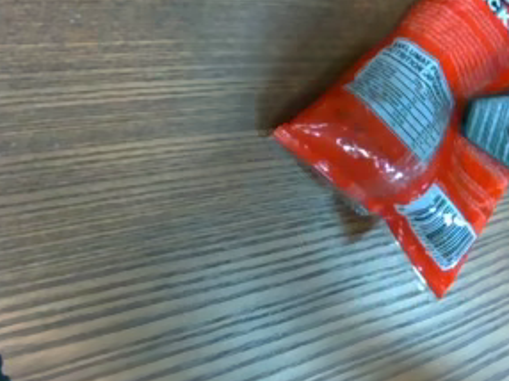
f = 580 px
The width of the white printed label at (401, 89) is 1.5 in.
